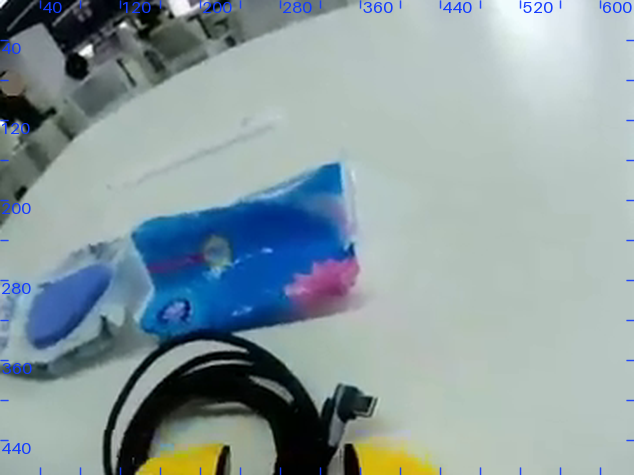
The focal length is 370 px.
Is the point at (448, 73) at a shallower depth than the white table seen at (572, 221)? no
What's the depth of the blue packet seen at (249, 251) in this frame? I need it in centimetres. 20.7
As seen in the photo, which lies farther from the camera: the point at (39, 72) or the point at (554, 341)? point at (39, 72)
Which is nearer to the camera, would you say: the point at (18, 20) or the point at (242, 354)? point at (242, 354)
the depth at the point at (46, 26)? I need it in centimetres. 337.6
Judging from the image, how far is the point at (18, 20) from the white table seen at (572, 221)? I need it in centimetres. 584.8
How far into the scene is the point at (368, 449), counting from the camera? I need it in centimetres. 9.1
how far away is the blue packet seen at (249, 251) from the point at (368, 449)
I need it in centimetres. 13.8
